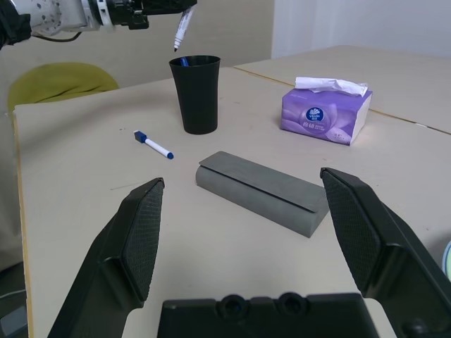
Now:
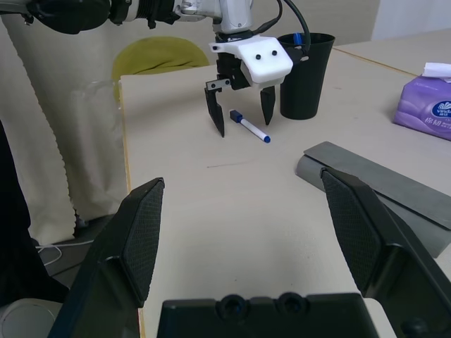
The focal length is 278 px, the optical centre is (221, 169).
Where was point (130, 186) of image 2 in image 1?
[25, 222]
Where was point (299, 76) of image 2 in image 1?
[195, 94]
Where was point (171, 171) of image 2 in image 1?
[71, 198]
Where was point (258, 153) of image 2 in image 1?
[161, 169]
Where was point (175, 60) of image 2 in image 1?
[83, 86]
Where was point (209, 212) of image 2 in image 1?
hidden
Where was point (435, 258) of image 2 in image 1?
[309, 238]
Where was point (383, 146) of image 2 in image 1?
[272, 149]
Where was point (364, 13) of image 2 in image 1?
[261, 36]
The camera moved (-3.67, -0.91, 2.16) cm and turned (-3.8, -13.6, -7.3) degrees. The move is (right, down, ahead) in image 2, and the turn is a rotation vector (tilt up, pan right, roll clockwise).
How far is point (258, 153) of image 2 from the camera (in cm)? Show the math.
Match in image 1: (161, 169)
Lens distortion: small
Without the rotation = (161, 169) rotated by (3.8, 13.6, 7.3) degrees = (229, 147)
Shift in x = 229 - 258 = -29 px
Pixels from centre = 229 - 221 = 8 px
Depth = (focal length * move right - pixels from centre * move ahead) / shift = (278 * (-3.67) - 8 * 2.16) / (-29) = (-1020.26 - 17.28) / (-29) = -1037.54 / (-29) = 35.8 cm
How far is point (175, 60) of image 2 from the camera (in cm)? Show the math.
Match in image 1: (83, 86)
Lens distortion: small
Without the rotation = (83, 86) rotated by (3.8, 13.6, 7.3) degrees = (167, 61)
Shift in x = 167 - 175 = -8 px, too small to triangulate
Depth by eye: about 102.0 cm
